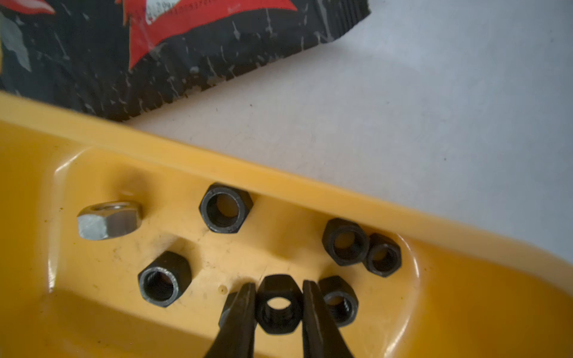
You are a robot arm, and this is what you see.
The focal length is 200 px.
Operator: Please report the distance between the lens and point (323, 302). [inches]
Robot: 3.1
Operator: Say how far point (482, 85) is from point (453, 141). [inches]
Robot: 1.1
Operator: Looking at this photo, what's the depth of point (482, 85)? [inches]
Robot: 3.9
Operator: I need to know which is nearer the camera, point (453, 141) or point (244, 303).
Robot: point (244, 303)
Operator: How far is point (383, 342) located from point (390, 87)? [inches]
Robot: 5.4
